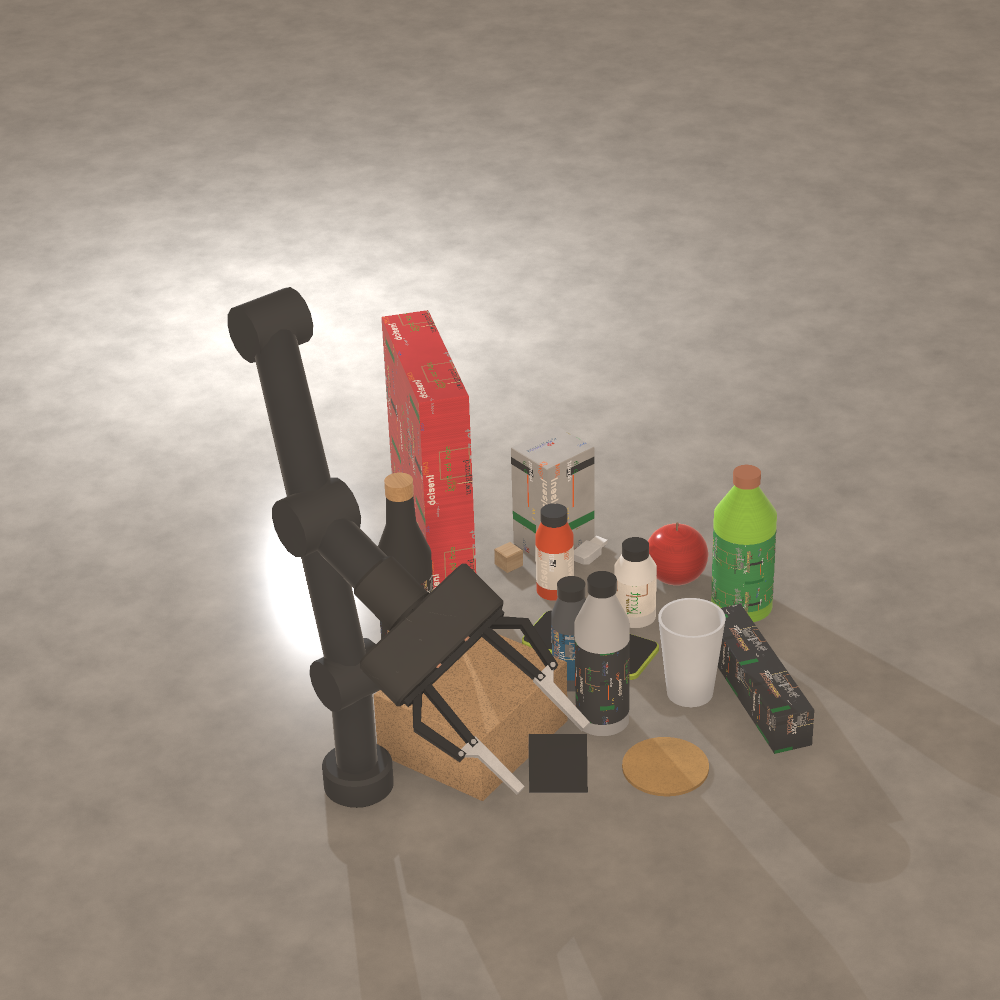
> Can you tell how far the coaster located at 665,766 is from the camera? Use meters. Round it. Return JSON.
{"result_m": 2.2}
> What's the distance from my viewpoint to the box located at 764,684? Use meters. Round it. Return JSON.
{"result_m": 2.3}
> Which sits in front relative to the camera, the spot at 377,645 or the bottle located at 744,546? Return JSON.
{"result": "spot at 377,645"}
> Where along the depth axis is the spot at 643,567, counting from the camera? Use meters. Round it. Return JSON.
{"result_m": 2.4}
> What distance separates the spot at 505,700 from the camera? Use meters. Round it. Return JSON.
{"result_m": 2.2}
> Could you tell me how far apart the box located at 764,684 and the bottle located at 744,546 really are? Use meters. Round it. Return JSON.
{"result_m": 0.2}
> I want to know how far the spot at 96,642 is from the camera. Use meters. Round it. Return JSON.
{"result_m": 2.4}
